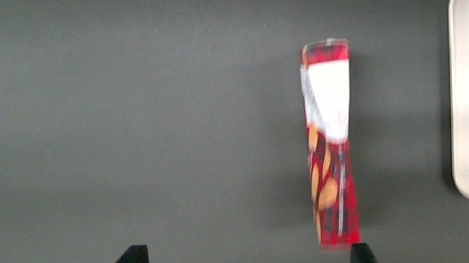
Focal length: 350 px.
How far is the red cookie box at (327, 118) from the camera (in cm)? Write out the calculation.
Actual span ≈ 20.7 cm
Edge pixels: (323, 43), (335, 247)
Apparent span = √((335 - 323)² + (247 - 43)²) = 204 px
Distance from the camera = focal length · actual span / apparent span = 350 · 20.7 / 204 = 35.5 cm
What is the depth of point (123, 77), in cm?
44.1
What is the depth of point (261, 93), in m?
0.434
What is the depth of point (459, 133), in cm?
42.6
